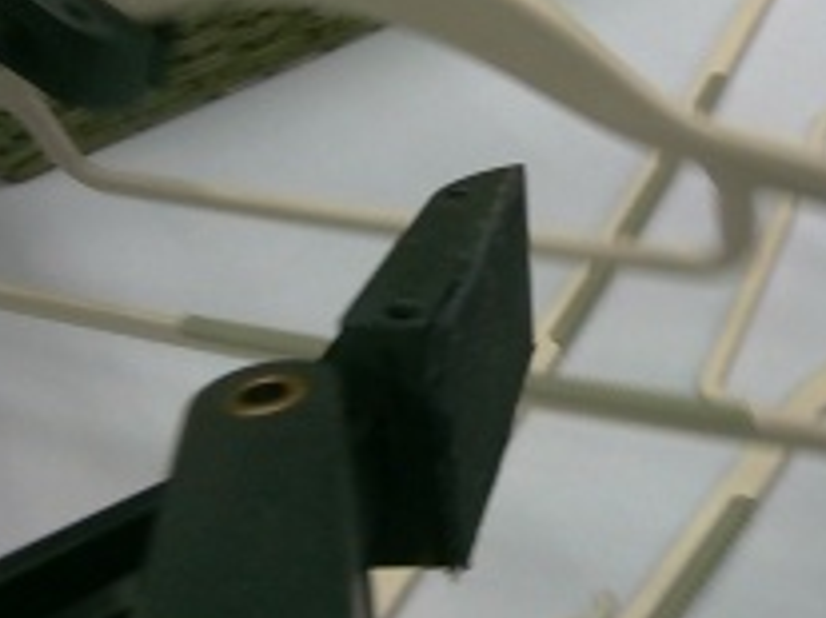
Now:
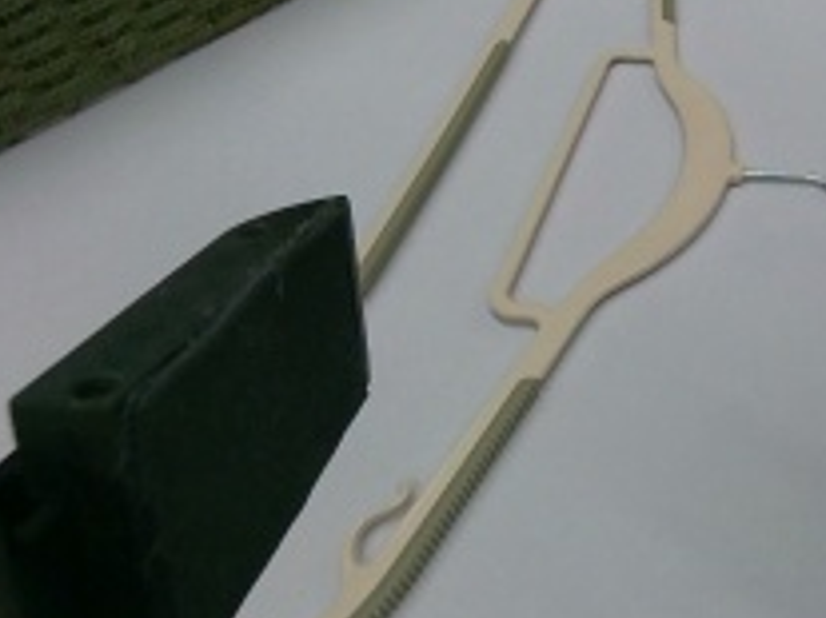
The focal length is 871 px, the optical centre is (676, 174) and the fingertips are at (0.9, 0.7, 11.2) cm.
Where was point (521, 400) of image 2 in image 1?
[733, 522]
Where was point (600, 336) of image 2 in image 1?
[820, 458]
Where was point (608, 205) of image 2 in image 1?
out of view
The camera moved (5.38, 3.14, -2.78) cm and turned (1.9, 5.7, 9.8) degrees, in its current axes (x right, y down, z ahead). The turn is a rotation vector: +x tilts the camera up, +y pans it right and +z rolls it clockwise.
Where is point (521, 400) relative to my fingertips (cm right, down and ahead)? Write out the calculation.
Match in image 1: (733, 522)
Lens distortion: small
Without the rotation = (733, 522) rotated by (-1.9, -5.7, -9.8) degrees = (708, 546)
Parallax in x = 708 − 521 = 187 px
Pixels from centre = 708 − 676 = 32 px
Depth = (focal length × move right − pixels from centre × move ahead) ÷ parallax = (871 × 5.38 − 32 × (-2.78)) ÷ 187 = (4685.98 − (-88.96)) ÷ 187 = 4774.94 ÷ 187 = 25.5 cm
Right of the camera = (x − centre x) × depth ÷ focal length = (521 − 676) × 25.5 ÷ 871 = -4.5 cm
Down from the camera = (y − centre y) × depth ÷ focal length = (400 − 174) × 25.5 ÷ 871 = 6.6 cm
From the fingertips = (right, down, depth) − fingertips = (-4.5, 6.6, 25.5) − (0.9, 0.7, 11.2) = (-5.4, 5.9, 14.3) cm
Between the fingers? no
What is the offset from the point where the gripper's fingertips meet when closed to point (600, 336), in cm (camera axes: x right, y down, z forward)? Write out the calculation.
Match in image 1: (820, 458)
Lens distortion: small
Without the rotation = (820, 458) rotated by (-1.9, -5.7, -9.8) degrees = (782, 465)
Parallax in x = 782 − 600 = 182 px
Pixels from centre = 782 − 676 = 106 px
Depth = (focal length × move right − pixels from centre × move ahead) ÷ parallax = (871 × 5.38 − 106 × (-2.78)) ÷ 182 = (4685.98 − (-294.68)) ÷ 182 = 4980.66 ÷ 182 = 27.4 cm
Right of the camera = (x − centre x) × depth ÷ focal length = (600 − 676) × 27.4 ÷ 871 = -2.4 cm
Down from the camera = (y − centre y) × depth ÷ focal length = (336 − 174) × 27.4 ÷ 871 = 5.1 cm
From the fingertips = (right, down, depth) − fingertips = (-2.4, 5.1, 27.4) − (0.9, 0.7, 11.2) = (-3.3, 4.4, 16.2) cm
Between the fingers? no
